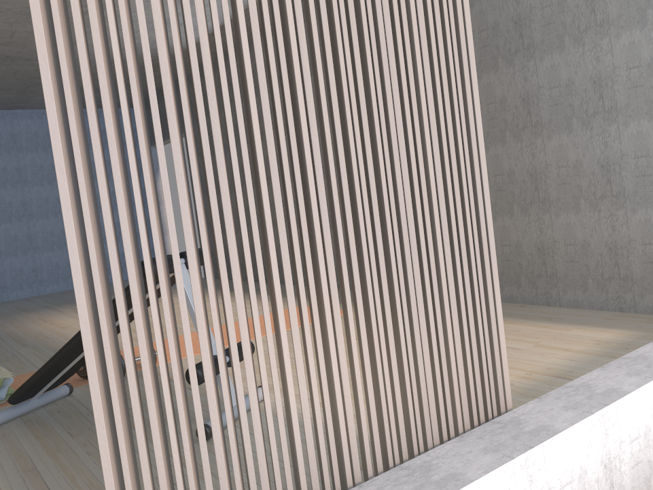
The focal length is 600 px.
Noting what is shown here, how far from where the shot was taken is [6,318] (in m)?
6.93

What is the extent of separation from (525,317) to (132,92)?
3.26 metres

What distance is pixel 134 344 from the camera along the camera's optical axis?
451 cm

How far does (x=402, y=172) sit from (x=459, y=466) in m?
0.70

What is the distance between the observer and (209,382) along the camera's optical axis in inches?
46.2

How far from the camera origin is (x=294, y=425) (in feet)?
4.21

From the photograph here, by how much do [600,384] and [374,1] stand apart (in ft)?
4.13

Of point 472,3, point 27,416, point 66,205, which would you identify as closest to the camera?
point 66,205

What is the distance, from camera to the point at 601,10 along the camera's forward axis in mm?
3459

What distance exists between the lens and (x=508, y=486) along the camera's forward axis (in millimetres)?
1370

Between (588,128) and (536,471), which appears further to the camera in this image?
(588,128)

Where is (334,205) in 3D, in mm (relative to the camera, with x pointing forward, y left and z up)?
(1354, -18, 89)

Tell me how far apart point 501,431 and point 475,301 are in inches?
13.3

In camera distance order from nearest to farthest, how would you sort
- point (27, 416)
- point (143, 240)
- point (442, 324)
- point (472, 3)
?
point (143, 240)
point (442, 324)
point (27, 416)
point (472, 3)

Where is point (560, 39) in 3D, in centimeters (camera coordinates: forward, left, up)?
(369, -144, 126)

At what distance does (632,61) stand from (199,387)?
298 cm

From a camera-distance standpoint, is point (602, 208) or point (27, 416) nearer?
point (27, 416)

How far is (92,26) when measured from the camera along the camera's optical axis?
3.46 ft

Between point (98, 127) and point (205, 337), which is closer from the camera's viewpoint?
point (98, 127)

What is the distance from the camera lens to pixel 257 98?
6.68m

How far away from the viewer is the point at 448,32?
1570mm

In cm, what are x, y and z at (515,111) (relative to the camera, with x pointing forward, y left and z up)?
(402, -127, 89)

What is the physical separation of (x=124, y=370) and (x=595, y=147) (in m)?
3.08
